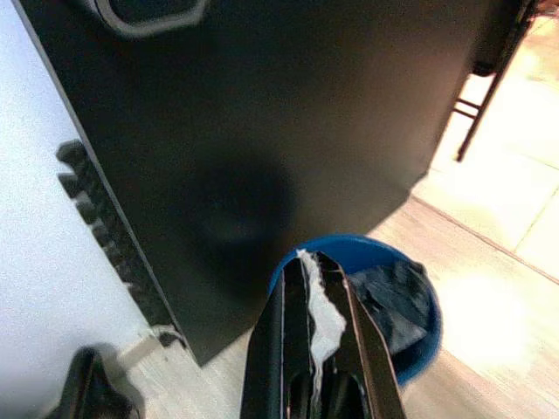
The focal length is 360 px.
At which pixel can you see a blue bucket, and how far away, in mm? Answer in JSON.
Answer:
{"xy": [417, 349], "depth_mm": 603}

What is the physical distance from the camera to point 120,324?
0.677 meters

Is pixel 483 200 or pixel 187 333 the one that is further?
pixel 483 200

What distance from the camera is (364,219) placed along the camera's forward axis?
929 mm

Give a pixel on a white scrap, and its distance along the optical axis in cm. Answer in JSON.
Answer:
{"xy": [322, 316], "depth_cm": 7.3}

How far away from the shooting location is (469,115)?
3.709 feet

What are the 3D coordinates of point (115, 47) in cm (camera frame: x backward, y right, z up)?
(-26.1, -12.5, 12.0)

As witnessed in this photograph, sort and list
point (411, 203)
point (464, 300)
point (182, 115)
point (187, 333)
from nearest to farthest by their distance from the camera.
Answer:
point (182, 115), point (187, 333), point (464, 300), point (411, 203)

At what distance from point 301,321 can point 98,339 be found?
28.02 inches

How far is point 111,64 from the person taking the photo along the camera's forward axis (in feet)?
0.876

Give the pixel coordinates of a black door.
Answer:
(289,113)

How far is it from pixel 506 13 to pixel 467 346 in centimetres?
81.7

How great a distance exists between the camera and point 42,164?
400mm

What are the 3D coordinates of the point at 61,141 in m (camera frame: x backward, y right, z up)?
(-0.400, -0.252, 0.077)

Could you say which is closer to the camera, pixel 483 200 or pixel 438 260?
pixel 438 260

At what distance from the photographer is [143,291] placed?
2.045 feet

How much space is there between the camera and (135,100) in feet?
0.985

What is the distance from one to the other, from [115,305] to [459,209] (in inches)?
39.19

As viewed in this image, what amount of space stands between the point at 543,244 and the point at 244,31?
1.092 metres

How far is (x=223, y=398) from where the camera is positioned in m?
0.742
